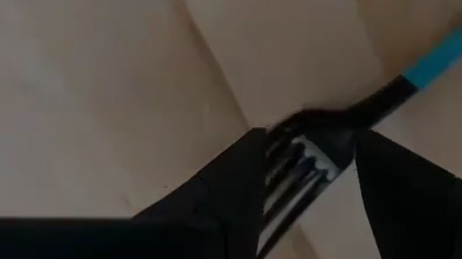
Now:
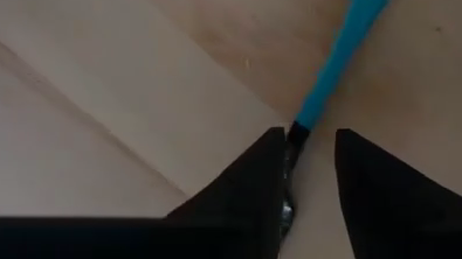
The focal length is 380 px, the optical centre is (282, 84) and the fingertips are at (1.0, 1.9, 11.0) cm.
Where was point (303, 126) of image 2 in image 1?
[410, 82]
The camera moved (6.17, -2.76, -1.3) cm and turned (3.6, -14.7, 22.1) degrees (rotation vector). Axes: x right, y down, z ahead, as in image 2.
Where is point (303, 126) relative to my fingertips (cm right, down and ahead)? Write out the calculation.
Same point in image 1: (410, 82)
Lens distortion: small
Without the rotation = (410, 82) rotated by (-3.6, 14.7, -22.1) degrees = (521, 32)
Parallax in x = 521 - 303 = 218 px
Pixels from centre = 521 - 282 = 239 px
Depth = (focal length · move right - pixels from centre · move ahead) / parallax = (380 · 6.17 - 239 · (-1.3)) / 218 = (2344.6 - (-310.7)) / 218 = 2655.3 / 218 = 12.2 cm
Right of the camera = (x - centre x) · depth / focal length = (303 - 282) · 12.2 / 380 = 0.7 cm
Down from the camera = (y - centre y) · depth / focal length = (126 - 84) · 12.2 / 380 = 1.3 cm
Offset = (right, down, depth) - fingertips = (0.7, 1.3, 12.2) - (1.0, 1.9, 11.0) = (-0.3, -0.6, 1.2) cm
Would closing now pinch that exact spot? maybe
